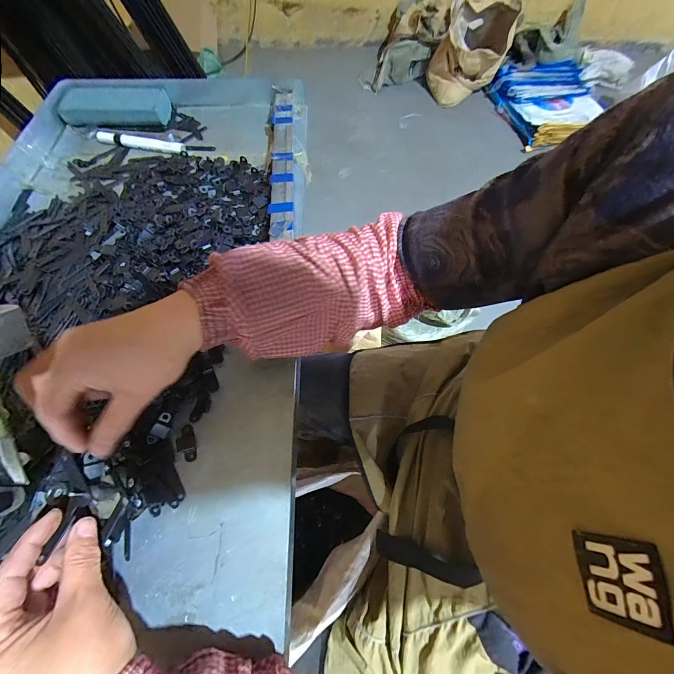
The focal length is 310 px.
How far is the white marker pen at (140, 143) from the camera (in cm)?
47.9
